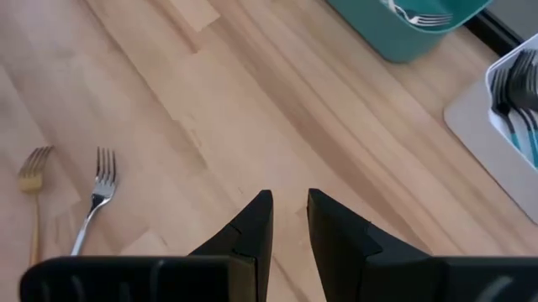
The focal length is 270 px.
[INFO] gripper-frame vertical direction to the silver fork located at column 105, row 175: Down
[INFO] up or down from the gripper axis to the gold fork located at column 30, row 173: Down
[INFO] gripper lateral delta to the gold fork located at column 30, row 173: Left 11 inches
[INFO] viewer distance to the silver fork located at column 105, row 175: 13 inches
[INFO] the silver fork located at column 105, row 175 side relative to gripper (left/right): Left
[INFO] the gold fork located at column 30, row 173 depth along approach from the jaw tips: 8 inches
